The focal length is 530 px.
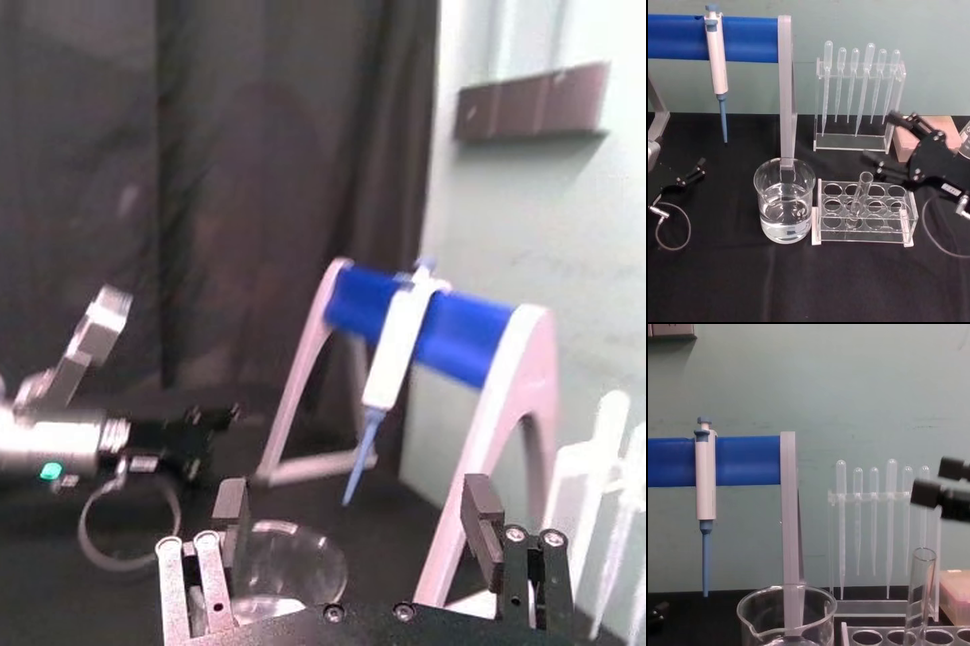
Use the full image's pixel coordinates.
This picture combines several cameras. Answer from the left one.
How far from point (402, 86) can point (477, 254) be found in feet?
1.081

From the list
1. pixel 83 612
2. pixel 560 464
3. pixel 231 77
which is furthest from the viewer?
pixel 231 77

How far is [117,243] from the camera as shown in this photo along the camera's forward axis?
2.658 feet

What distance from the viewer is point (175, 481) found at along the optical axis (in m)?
0.470

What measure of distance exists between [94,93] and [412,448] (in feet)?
2.839

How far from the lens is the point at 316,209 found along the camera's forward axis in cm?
96.5

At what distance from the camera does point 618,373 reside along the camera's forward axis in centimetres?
73.8

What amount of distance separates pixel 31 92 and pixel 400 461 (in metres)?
0.920

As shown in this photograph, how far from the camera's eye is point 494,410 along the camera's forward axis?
389 millimetres

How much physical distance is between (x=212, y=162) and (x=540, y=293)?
0.568 m

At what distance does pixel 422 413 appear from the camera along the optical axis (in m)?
1.081

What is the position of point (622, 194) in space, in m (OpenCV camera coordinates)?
(0.407, -0.175, 0.722)

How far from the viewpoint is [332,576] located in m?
0.329

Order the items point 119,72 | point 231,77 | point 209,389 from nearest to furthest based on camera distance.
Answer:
1. point 119,72
2. point 231,77
3. point 209,389

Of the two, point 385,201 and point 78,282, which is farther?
point 385,201

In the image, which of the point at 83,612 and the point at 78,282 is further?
the point at 78,282

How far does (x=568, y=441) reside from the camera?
80.5 cm

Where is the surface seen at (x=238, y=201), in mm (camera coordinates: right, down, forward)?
(-144, -208, 904)

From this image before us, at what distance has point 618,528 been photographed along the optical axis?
1.147ft

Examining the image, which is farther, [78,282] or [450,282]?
[450,282]

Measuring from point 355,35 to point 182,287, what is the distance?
1.737 ft

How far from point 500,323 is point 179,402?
60.1 centimetres

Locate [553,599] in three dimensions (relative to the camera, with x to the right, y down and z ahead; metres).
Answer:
(0.052, 0.063, 0.120)
